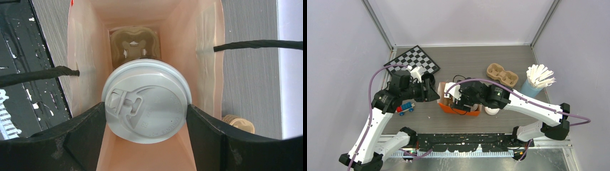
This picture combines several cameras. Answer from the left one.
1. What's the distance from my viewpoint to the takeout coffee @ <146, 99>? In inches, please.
5.4 in
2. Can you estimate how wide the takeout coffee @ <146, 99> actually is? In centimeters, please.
7.9 cm
